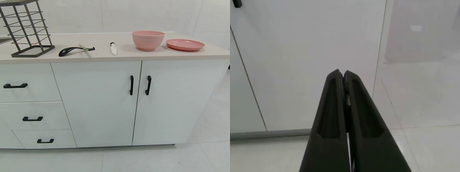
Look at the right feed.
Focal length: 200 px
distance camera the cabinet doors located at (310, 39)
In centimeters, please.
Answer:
53.3
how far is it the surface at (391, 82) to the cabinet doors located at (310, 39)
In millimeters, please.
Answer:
672
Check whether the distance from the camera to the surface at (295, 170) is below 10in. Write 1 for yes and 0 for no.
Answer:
0
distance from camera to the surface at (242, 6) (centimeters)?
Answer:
45.6
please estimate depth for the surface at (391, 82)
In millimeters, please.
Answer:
1105
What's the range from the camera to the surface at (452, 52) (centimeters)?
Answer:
133.3
